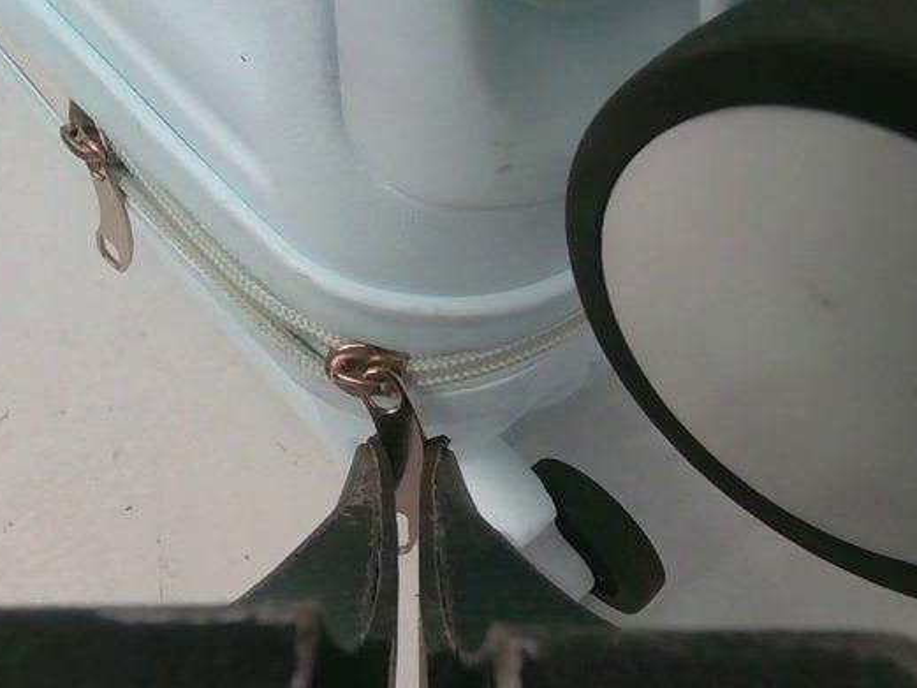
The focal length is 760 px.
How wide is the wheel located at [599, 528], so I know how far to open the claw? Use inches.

Somewhere near 0.7 in.

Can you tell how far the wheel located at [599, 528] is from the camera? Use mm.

Looks like 224 mm.

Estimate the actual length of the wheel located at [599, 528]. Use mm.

Roughly 49 mm.

